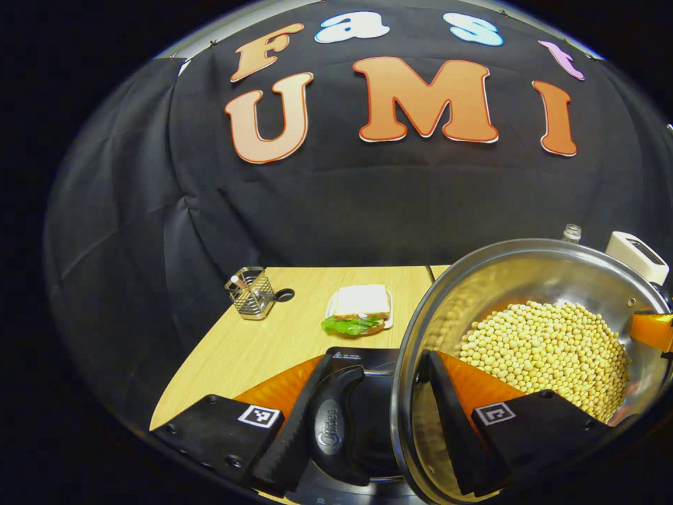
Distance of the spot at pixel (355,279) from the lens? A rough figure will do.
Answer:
56 centimetres.
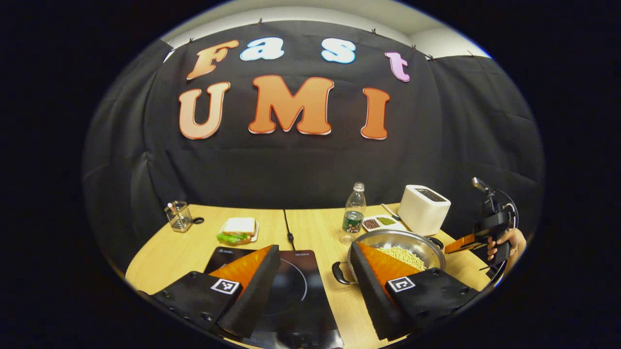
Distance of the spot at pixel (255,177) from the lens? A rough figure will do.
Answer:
63 centimetres.
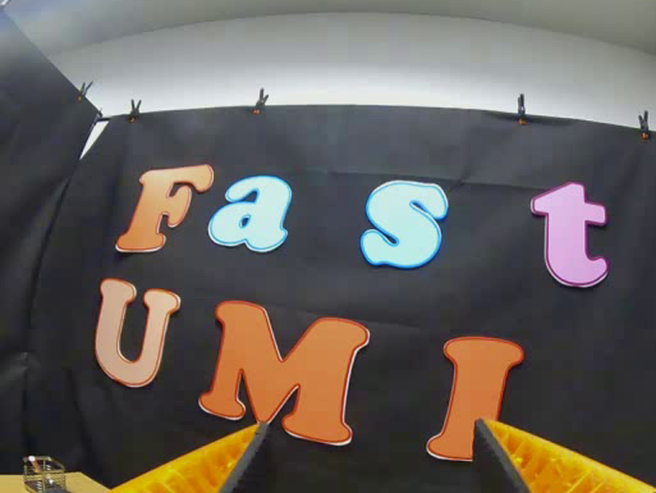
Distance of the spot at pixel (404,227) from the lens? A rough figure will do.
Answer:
82 centimetres.
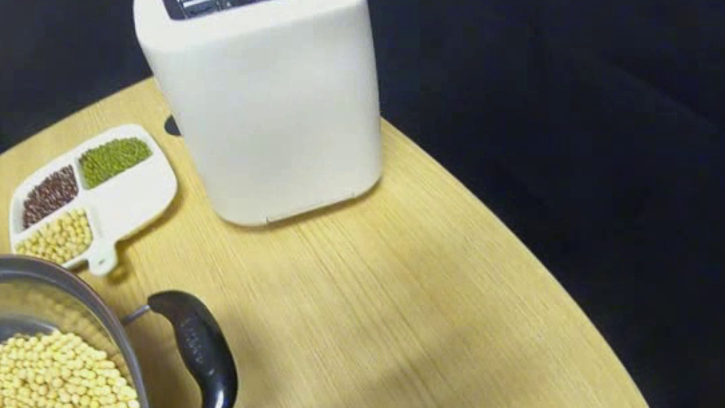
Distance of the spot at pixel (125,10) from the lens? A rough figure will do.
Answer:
43 centimetres.
